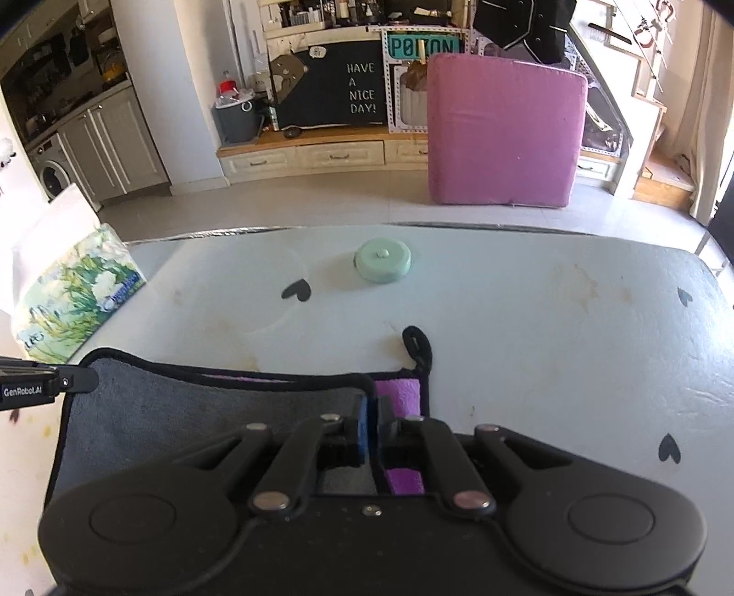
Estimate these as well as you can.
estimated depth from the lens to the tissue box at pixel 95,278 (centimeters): 26.5
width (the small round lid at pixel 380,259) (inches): 2.0
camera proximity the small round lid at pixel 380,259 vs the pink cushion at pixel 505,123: small round lid
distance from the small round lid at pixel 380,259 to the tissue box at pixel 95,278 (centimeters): 29.8
